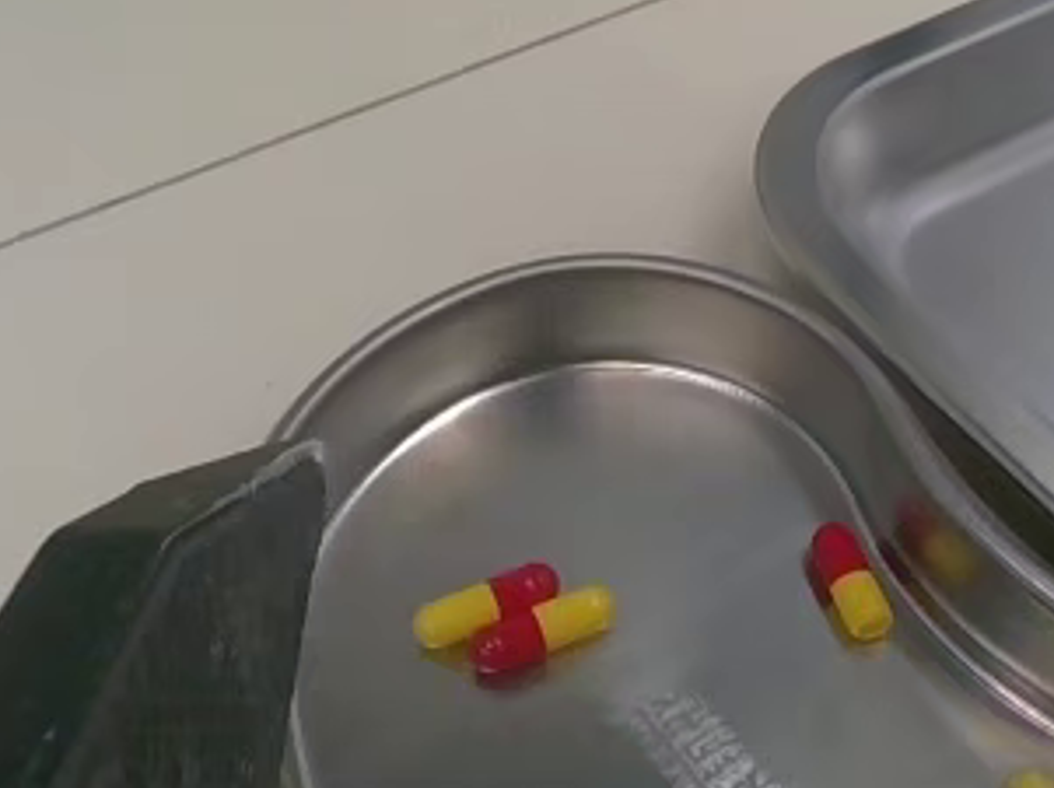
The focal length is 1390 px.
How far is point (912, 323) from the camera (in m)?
0.23
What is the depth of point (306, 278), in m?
0.27
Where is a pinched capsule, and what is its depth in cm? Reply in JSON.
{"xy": [463, 614], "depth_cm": 20.7}
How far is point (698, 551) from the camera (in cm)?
22.0
